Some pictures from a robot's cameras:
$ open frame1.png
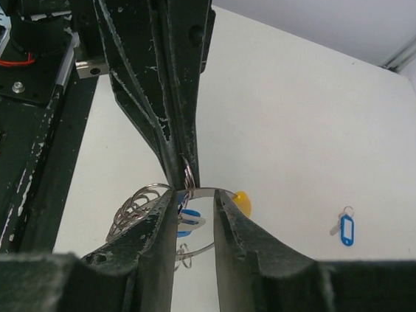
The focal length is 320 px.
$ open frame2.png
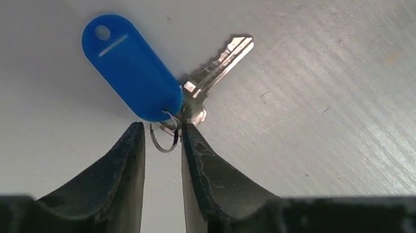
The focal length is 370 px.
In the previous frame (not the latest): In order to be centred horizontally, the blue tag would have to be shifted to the left.
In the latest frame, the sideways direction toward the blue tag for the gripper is left.
